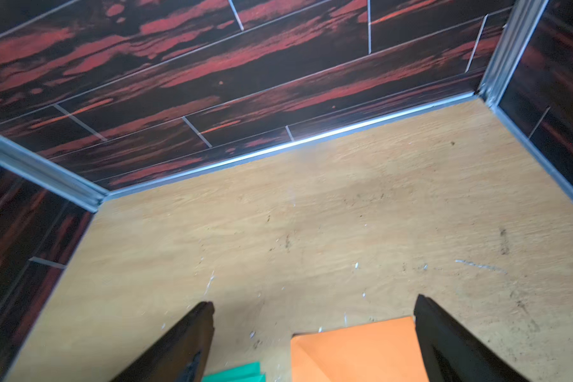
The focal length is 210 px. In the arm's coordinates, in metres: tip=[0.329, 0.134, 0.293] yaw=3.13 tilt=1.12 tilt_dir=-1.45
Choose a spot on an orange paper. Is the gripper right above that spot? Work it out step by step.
Orange paper: pixel (357, 350)
Where the gripper would land: (360, 346)
Gap right in the image ≈ -0.006 m
Gap up in the image ≈ -0.004 m
Image right, in the arm's axes = (cos(yaw), sin(yaw)) = (cos(3.13), sin(3.13)) = (-1.000, 0.012)
Image up, in the arm's axes = (-sin(yaw), cos(yaw)) = (-0.012, -1.000)
Move = gap right × image right + gap up × image up = -0.006 × (-1.000, 0.012) + (-0.004) × (-0.012, -1.000) = (0.006, 0.004) m
Goal = tip + move = (0.329, 0.134) + (0.006, 0.004) = (0.335, 0.138) m
Distance to move = √(0.006² + 0.004²) = 0.007 m
Lined up (within 0.02 m)? 0.007 < 0.02, so yes
